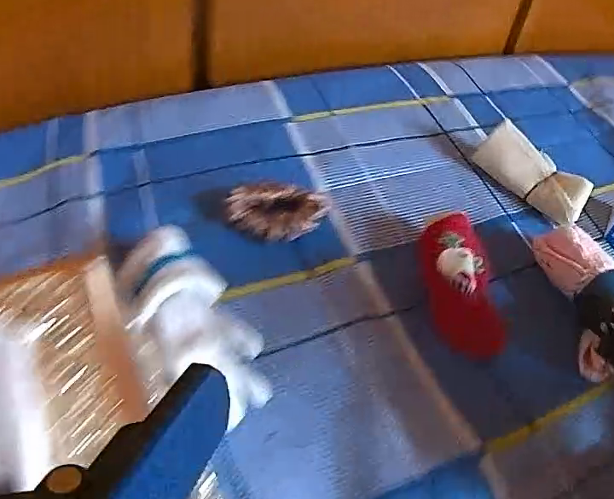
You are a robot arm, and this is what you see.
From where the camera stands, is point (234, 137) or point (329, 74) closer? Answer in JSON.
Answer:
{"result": "point (234, 137)"}
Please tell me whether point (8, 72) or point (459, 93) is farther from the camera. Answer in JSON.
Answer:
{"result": "point (459, 93)"}
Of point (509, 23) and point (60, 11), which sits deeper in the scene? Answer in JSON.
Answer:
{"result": "point (509, 23)"}
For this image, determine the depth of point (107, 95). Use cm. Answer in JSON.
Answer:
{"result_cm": 45.5}
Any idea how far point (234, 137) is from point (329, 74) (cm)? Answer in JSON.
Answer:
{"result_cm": 13.5}
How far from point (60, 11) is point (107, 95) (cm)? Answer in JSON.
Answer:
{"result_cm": 9.9}
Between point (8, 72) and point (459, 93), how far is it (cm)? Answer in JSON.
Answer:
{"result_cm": 43.9}
